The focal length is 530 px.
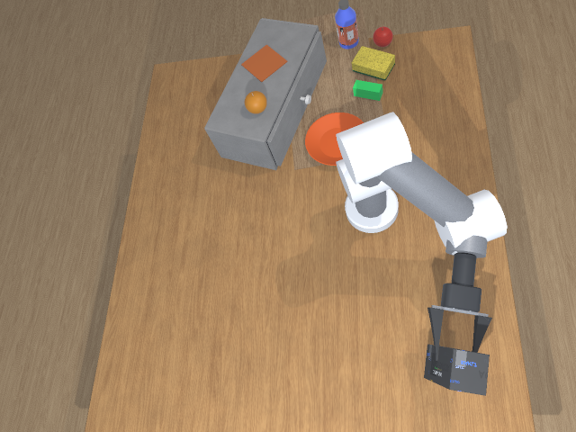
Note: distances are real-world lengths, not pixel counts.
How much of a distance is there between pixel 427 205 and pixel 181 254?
720 millimetres

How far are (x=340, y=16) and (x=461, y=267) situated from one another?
87.6 centimetres

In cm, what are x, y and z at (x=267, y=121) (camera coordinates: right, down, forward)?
(-5.5, -25.8, 143.5)

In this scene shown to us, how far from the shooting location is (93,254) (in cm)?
233.8

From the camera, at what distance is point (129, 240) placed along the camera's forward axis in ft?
5.018

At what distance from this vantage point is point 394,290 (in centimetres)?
130.7

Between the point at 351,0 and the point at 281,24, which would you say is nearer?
the point at 281,24

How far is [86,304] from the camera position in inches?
87.89

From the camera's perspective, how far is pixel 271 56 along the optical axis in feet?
5.028

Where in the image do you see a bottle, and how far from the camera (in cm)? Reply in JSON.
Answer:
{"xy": [346, 25], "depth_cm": 159.3}

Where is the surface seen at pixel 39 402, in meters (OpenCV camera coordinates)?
(-0.979, 0.735, 2.082)

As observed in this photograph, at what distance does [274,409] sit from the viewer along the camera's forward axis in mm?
1239

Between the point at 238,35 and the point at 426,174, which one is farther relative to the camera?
the point at 238,35

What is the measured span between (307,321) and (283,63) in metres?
0.728

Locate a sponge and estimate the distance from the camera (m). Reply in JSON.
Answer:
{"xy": [373, 63], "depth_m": 1.583}

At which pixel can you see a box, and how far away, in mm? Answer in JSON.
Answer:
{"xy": [457, 369], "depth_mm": 976}

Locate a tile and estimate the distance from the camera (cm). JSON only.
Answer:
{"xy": [264, 63], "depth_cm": 152.6}

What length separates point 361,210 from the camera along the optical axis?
134.9 cm

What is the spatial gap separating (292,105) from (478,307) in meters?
0.750

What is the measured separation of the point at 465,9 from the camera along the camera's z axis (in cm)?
252.4
